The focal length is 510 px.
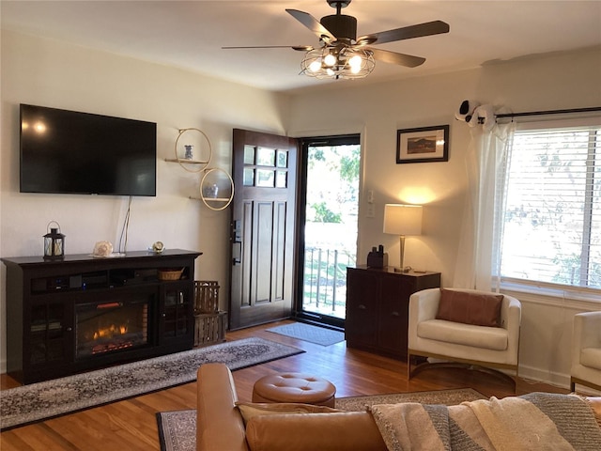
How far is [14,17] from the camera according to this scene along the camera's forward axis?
11.7 ft

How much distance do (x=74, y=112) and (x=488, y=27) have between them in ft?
10.4

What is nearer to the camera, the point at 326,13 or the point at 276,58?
the point at 326,13

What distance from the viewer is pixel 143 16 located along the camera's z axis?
3463 millimetres

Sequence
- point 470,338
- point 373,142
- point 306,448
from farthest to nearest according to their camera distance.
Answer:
point 373,142, point 470,338, point 306,448

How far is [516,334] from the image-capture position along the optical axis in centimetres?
368

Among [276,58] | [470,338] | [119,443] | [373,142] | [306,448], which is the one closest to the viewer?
[306,448]

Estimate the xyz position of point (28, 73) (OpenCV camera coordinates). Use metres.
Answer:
(-2.09, -1.17, 3.94)

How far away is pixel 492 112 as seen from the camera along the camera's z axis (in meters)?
4.30

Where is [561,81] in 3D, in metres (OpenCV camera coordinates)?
(2.06, -1.14, 4.04)

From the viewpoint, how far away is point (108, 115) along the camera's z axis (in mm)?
4426

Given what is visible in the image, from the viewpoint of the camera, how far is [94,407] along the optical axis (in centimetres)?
328

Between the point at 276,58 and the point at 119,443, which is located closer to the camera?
the point at 119,443

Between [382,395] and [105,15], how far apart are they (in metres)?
3.28

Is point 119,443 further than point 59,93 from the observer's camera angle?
No

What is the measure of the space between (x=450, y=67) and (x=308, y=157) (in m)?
2.04

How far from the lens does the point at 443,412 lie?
56.7 inches

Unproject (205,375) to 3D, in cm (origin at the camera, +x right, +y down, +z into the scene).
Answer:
(-35, 54, 185)

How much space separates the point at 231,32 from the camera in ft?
12.2

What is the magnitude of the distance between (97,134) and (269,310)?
8.70 ft

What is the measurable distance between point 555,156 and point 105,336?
3910mm

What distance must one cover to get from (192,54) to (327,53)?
192 centimetres

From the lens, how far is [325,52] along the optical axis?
288cm
